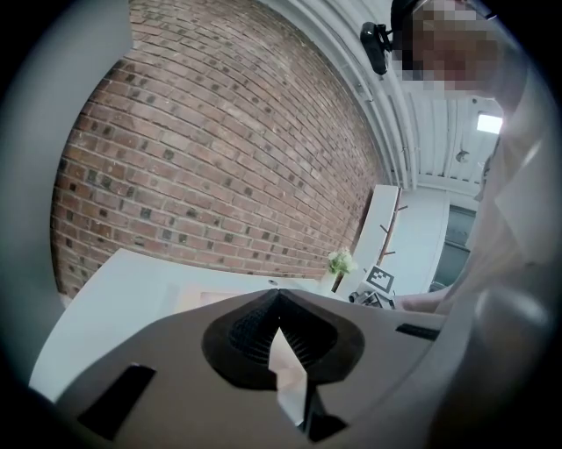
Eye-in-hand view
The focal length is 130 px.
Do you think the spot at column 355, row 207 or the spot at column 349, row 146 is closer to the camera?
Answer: The spot at column 349, row 146.
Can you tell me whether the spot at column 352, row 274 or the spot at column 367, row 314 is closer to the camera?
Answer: The spot at column 367, row 314.
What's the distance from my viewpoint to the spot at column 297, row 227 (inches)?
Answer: 33.1 inches.
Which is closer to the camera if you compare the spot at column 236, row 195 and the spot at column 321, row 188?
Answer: The spot at column 236, row 195.
